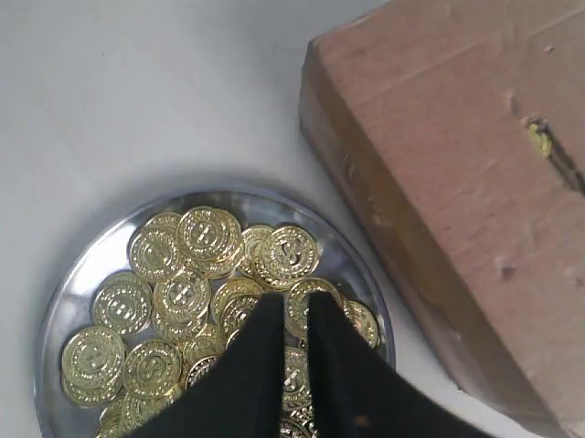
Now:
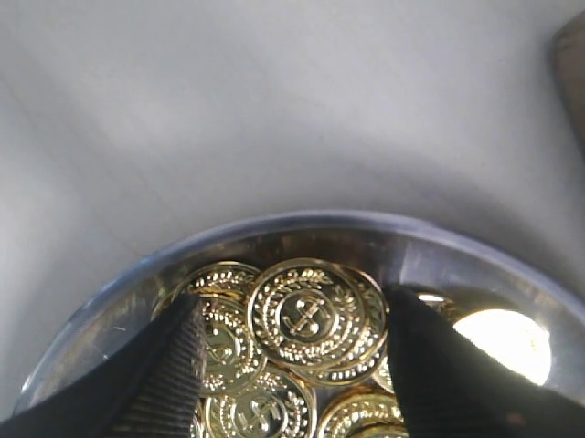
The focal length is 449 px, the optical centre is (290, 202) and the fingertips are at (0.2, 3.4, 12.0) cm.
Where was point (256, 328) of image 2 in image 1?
[180, 240]
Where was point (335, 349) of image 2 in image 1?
[217, 249]
